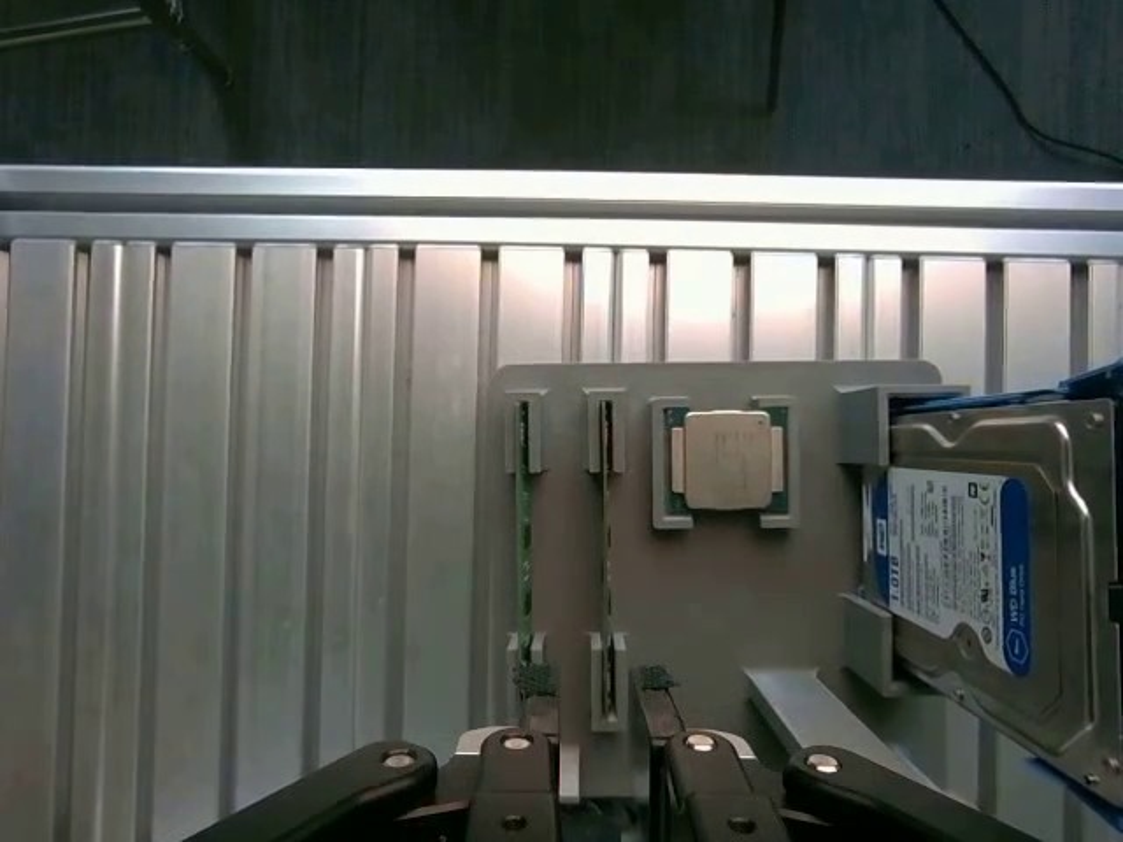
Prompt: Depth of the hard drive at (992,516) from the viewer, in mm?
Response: 214

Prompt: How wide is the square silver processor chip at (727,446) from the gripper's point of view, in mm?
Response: 38

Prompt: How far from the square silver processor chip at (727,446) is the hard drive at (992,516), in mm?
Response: 110

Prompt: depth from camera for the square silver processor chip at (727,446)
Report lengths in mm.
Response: 303

